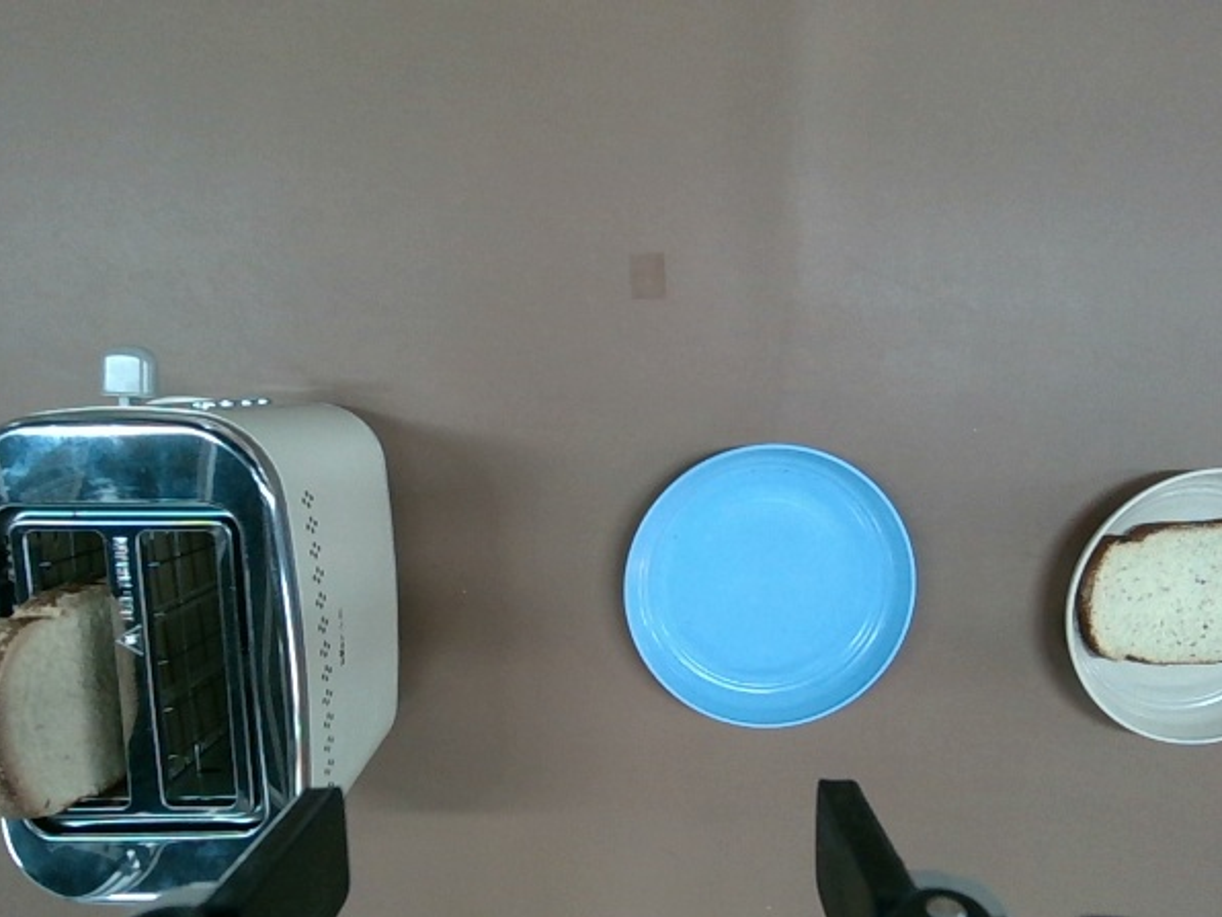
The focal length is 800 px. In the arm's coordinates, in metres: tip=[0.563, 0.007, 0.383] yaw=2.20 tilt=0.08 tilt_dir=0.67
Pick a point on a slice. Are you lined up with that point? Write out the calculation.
Slice: pixel (58, 698)
Going straight down, the gripper lands at: (621, 498)
Error right in the image: about -0.258 m
Error up in the image: about -0.056 m
Image right, in the arm's axes = (cos(yaw), sin(yaw)) = (cos(2.20), sin(2.20)) = (-0.589, 0.808)
Image up, in the arm's axes = (-sin(yaw), cos(yaw)) = (-0.808, -0.589)
Move = error right * image right + error up * image up = -0.258 * (-0.589, 0.808) + (-0.056) * (-0.808, -0.589) = (0.197, -0.175) m
New position = tip + move = (0.563, 0.007) + (0.197, -0.175) = (0.760, -0.168) m
Length of the move = sqrt(0.197^2 + (-0.175)^2) = 0.264 m
Lined up (within 0.02 m)? 0.264 >= 0.02, so no
